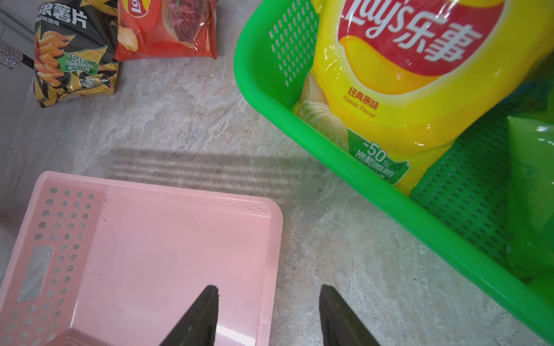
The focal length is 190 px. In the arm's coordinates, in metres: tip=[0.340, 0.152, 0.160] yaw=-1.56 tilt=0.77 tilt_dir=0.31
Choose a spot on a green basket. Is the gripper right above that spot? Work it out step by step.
Green basket: at (453, 213)
Where the gripper would land: (304, 261)
Offset right in the image ≈ 0.154 m
Offset up in the image ≈ 0.049 m
Image right, in the arm's axes = (cos(yaw), sin(yaw)) = (cos(-1.56), sin(-1.56)) = (0.011, -1.000)
Image up, in the arm's axes = (-sin(yaw), cos(yaw)) = (1.000, 0.011)
Move = offset right × image right + offset up × image up = 0.154 × (0.011, -1.000) + 0.049 × (1.000, 0.011) = (0.051, -0.153) m
Goal = tip + move = (0.340, 0.152) + (0.051, -0.153) = (0.391, -0.001) m
Length of the move = √(0.051² + (-0.153)²) = 0.161 m
Lined up (within 0.02 m)? 0.161 ≥ 0.02, so no
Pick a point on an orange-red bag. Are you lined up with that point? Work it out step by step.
Orange-red bag: at (164, 28)
Where the gripper would land: (304, 261)
Offset right in the image ≈ -0.193 m
Offset up in the image ≈ 0.313 m
Image right, in the arm's axes = (cos(yaw), sin(yaw)) = (cos(-1.56), sin(-1.56)) = (0.011, -1.000)
Image up, in the arm's axes = (-sin(yaw), cos(yaw)) = (1.000, 0.011)
Move = offset right × image right + offset up × image up = -0.193 × (0.011, -1.000) + 0.313 × (1.000, 0.011) = (0.311, 0.196) m
Goal = tip + move = (0.340, 0.152) + (0.311, 0.196) = (0.651, 0.348) m
Length of the move = √(0.311² + 0.196²) = 0.368 m
Lined up (within 0.02 m)? 0.368 ≥ 0.02, so no
